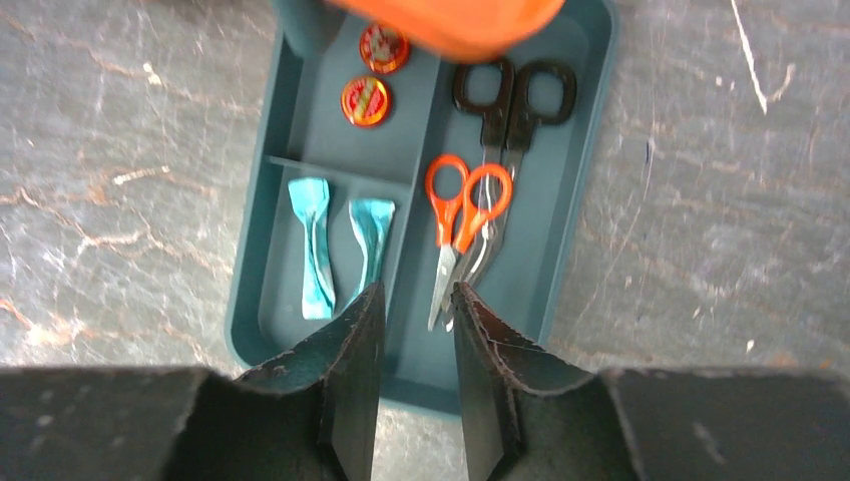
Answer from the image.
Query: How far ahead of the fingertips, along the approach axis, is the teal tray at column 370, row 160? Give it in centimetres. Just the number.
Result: 9.9
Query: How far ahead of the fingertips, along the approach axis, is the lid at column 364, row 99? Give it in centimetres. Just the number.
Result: 11.5
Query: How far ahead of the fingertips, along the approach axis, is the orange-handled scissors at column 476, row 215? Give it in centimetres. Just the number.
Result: 7.0
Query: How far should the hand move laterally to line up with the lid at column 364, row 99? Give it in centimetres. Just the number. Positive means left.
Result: 2.8
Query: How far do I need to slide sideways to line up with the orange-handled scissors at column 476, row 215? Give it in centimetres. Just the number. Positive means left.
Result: -2.9
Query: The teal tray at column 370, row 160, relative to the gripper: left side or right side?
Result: left
